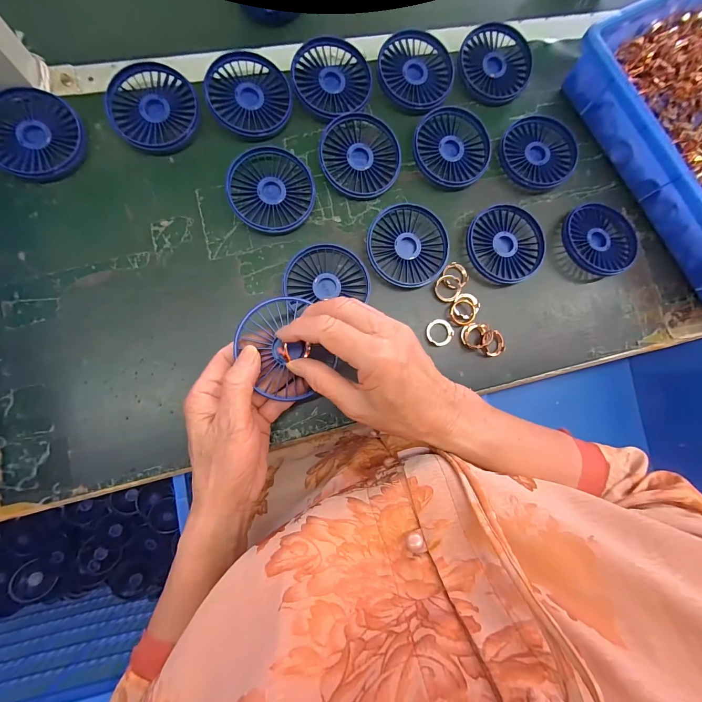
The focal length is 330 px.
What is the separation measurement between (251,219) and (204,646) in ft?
1.10

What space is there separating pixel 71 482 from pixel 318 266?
31.1 cm

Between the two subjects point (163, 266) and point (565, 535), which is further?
point (163, 266)

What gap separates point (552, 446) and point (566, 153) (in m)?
0.34

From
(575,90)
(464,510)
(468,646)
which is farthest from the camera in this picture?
(575,90)

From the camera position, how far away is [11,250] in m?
0.32

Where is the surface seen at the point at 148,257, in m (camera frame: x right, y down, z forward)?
(-0.203, -0.094, 0.330)

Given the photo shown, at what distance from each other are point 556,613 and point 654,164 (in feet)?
1.46

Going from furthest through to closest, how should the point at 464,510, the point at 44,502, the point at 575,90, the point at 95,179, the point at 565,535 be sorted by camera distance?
the point at 575,90 > the point at 95,179 > the point at 44,502 > the point at 464,510 > the point at 565,535

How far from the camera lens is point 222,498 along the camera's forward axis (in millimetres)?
233

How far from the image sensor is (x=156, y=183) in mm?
340

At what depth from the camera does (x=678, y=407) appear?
701 mm

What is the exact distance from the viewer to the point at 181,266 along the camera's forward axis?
33.2 cm

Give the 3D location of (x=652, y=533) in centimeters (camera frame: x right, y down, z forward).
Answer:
(16.3, 9.9, 17.7)

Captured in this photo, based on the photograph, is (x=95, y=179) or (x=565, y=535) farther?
(x=95, y=179)

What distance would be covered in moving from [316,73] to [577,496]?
18.12 inches

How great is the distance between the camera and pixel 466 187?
37.2cm

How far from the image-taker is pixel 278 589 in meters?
0.18

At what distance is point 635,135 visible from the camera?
357 millimetres

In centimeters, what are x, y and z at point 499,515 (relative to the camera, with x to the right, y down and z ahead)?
(8.6, 9.5, 18.9)

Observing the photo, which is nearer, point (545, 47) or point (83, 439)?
point (83, 439)

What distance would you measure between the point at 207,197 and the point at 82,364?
0.676 ft

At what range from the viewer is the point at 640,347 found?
0.38 meters
